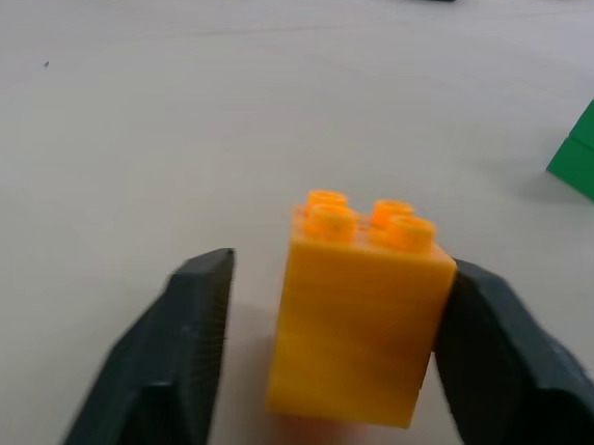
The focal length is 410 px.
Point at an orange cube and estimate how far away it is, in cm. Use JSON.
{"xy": [368, 281], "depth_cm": 8.1}
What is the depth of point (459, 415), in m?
0.079
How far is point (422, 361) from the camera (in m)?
0.085
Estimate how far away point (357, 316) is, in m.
0.083
